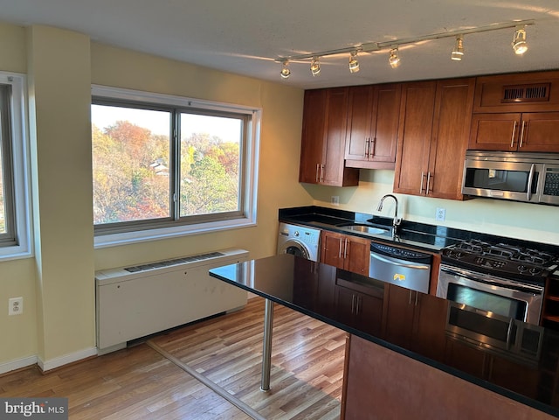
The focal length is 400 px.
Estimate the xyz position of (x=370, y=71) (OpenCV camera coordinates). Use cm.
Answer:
(75, -114, 334)

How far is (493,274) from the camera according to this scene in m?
3.03

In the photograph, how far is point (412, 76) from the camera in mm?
3492

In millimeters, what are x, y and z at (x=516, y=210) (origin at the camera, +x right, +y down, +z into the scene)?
(2067, 4, 3527)

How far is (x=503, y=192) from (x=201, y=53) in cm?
259

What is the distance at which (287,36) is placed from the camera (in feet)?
8.01

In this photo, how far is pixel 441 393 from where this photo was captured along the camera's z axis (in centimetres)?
170

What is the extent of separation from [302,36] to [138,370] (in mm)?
2536

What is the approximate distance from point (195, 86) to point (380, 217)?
234 cm

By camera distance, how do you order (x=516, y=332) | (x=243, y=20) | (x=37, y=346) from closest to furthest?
(x=516, y=332)
(x=243, y=20)
(x=37, y=346)

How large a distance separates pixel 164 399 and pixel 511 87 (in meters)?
3.40

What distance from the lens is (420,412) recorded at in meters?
1.77

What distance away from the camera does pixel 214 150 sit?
13.0ft

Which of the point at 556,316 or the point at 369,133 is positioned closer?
the point at 556,316

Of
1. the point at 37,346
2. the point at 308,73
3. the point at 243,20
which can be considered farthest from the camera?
the point at 308,73

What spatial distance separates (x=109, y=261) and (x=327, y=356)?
1.90 m

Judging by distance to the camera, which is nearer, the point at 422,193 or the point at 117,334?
the point at 117,334

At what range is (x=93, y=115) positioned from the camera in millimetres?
3090

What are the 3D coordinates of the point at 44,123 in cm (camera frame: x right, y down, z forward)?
(-152, -56, 262)

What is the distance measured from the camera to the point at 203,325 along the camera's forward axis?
371 cm

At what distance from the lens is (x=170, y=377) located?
286cm

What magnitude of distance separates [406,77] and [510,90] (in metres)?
0.82

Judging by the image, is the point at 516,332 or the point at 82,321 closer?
the point at 516,332
